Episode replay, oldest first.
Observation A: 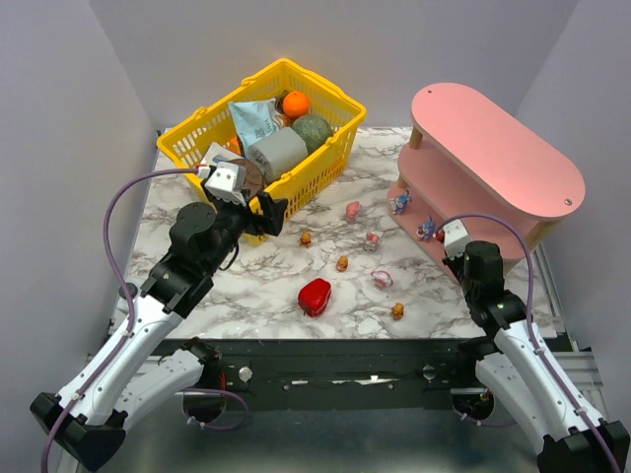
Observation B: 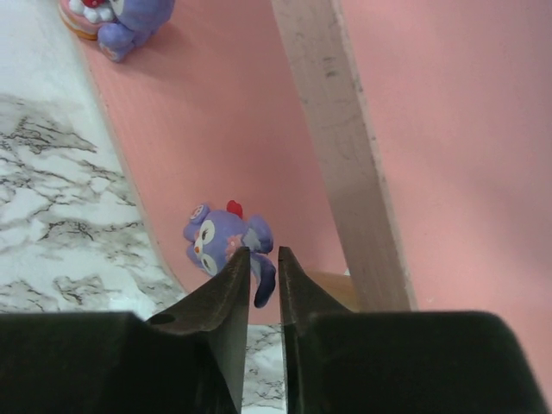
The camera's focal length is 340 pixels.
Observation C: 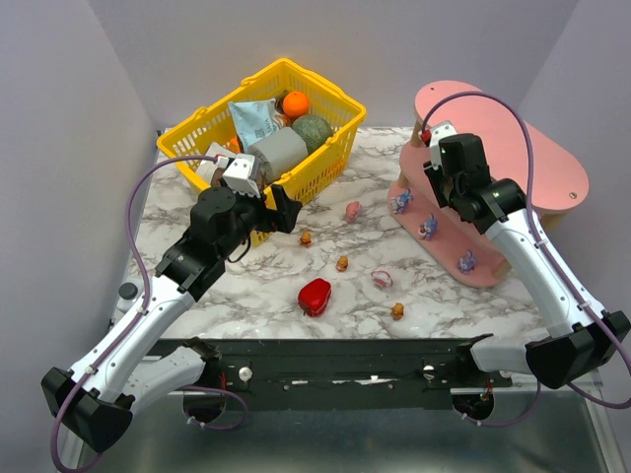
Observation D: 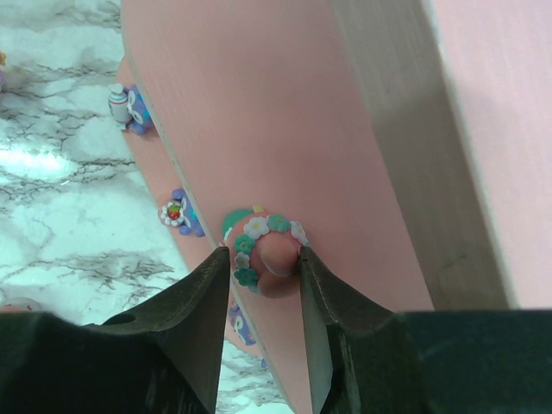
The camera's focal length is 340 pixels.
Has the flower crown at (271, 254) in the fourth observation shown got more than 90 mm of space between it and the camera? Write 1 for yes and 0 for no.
1
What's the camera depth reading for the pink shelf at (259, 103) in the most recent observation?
Around 208 mm.
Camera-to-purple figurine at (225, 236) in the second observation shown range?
Maybe 159 mm.
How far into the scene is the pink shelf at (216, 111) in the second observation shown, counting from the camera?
The pink shelf at (216, 111) in the second observation shown sits about 220 mm away.
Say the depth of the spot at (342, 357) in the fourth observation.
About 53 mm from the camera.
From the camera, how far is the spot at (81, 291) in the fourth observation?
344 mm from the camera.
